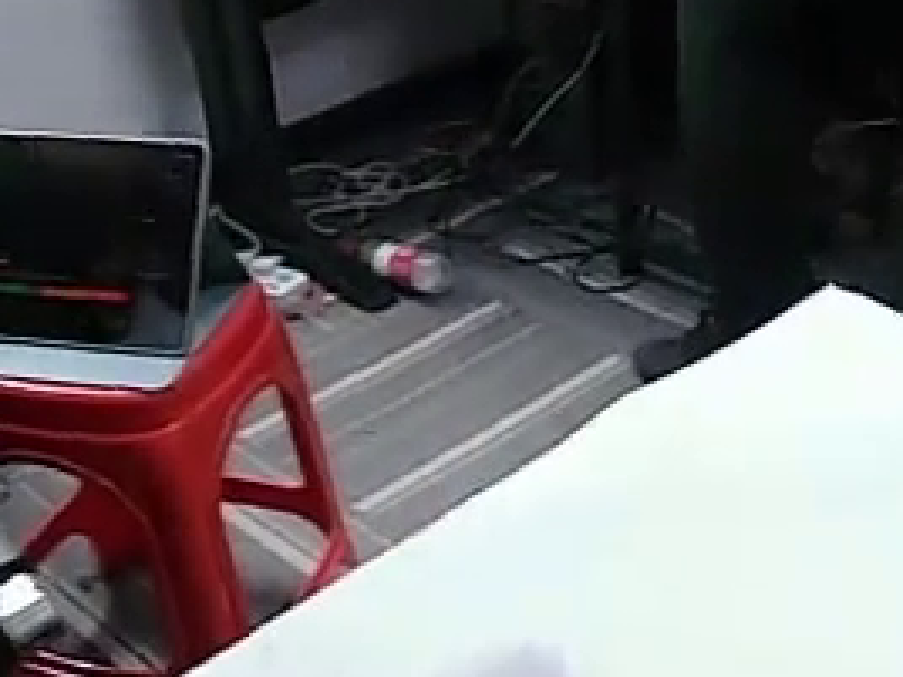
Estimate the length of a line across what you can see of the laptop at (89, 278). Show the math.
True size: about 22.6 cm
Endpoints: (84, 382), (96, 137)
Size in pixels = sqrt((96 - 84)^2 + (382 - 137)^2) = 245 px
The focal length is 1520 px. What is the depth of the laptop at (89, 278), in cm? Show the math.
Distance = focal length * true size / size in pixels = 1520 * 22.6 / 245 = 140.2 cm
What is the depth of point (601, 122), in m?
2.470
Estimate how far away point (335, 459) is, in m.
1.977
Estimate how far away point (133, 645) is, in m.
1.607
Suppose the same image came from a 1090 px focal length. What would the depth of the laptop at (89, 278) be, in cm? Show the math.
Distance = focal length * true size / size in pixels = 1090 * 22.6 / 245 = 100.5 cm
